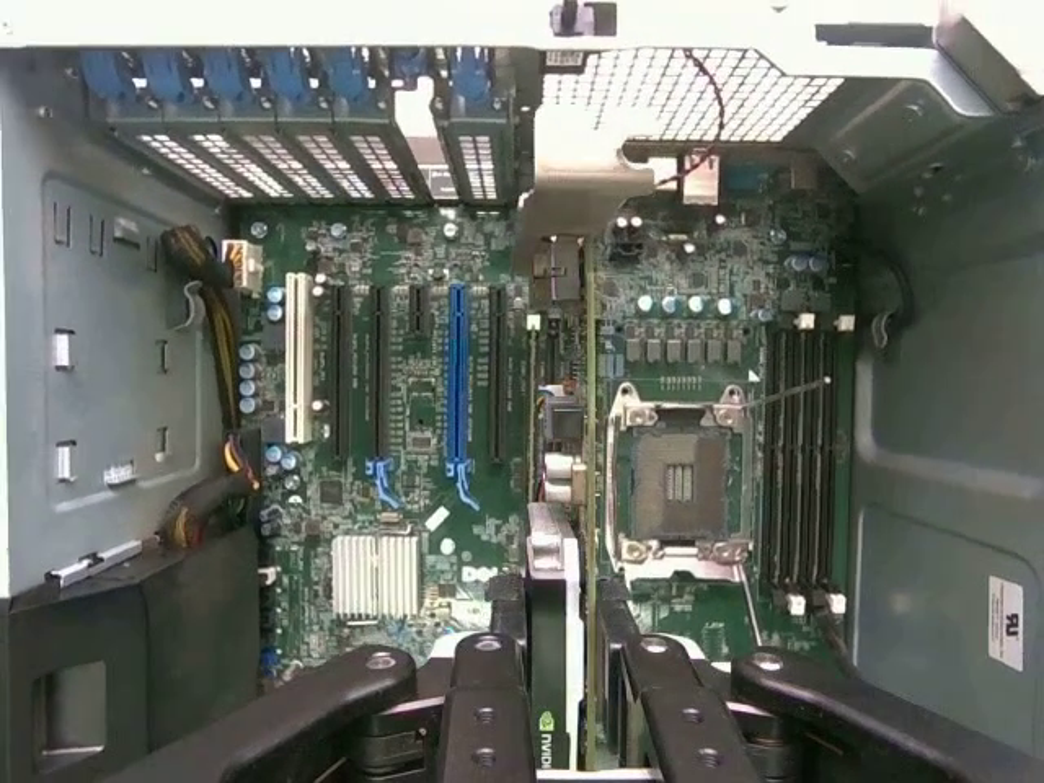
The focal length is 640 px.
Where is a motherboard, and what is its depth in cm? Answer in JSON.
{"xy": [411, 390], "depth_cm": 33.5}
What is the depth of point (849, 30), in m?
0.199
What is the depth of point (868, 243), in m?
0.323
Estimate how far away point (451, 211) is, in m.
0.334
